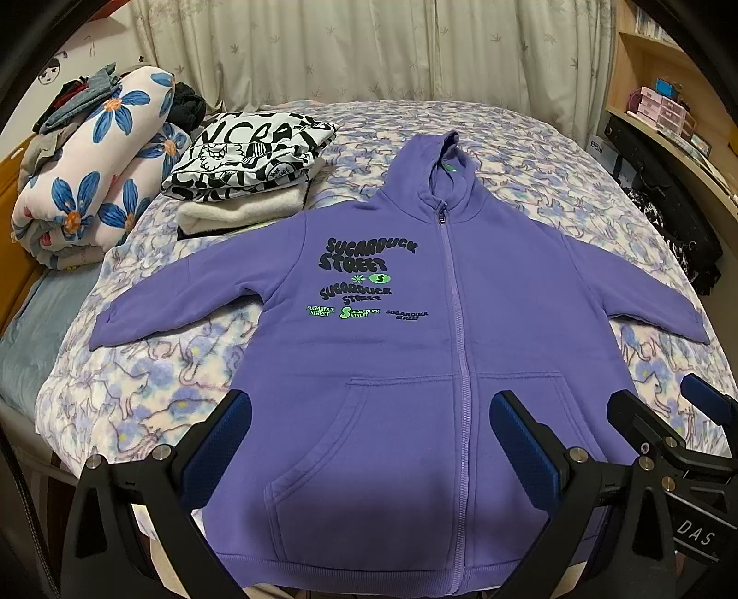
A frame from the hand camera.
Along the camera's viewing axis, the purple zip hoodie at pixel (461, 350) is 29.8cm out.
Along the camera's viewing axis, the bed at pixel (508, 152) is 64.0cm out.
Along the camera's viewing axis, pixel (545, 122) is 96.1cm out.
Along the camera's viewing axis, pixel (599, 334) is 29.6cm out.
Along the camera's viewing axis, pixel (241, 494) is 19.7cm out.
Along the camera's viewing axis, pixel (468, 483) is 19.9cm out.
